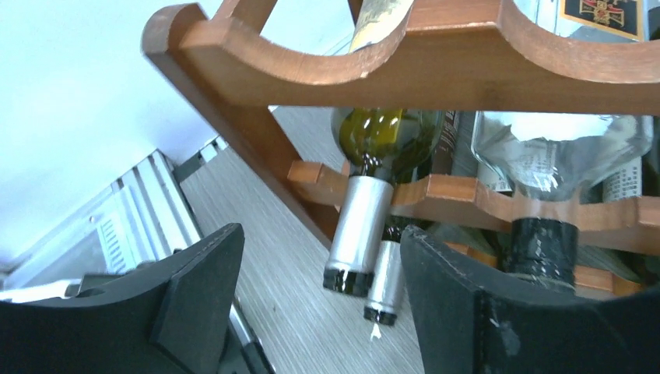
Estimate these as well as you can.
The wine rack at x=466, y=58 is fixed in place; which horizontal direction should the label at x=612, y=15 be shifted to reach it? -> left
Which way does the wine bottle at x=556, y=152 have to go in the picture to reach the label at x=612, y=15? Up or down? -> up
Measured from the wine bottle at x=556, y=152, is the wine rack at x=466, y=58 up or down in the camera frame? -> up
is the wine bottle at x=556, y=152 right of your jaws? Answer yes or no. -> yes
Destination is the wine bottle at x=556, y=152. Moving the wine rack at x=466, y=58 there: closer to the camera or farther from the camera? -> farther
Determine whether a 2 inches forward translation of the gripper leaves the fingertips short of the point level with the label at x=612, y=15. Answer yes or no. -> yes
